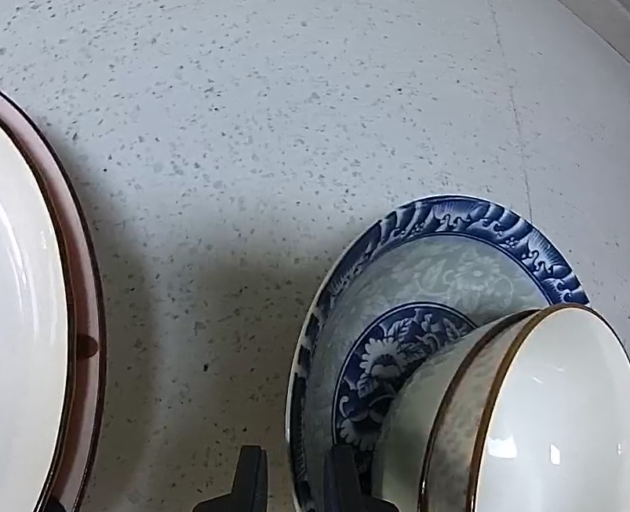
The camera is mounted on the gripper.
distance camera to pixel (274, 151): 22.6 cm.
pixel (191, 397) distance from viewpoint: 18.0 cm.
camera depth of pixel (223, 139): 21.6 cm.
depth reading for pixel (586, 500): 16.7 cm.
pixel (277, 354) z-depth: 20.0 cm.
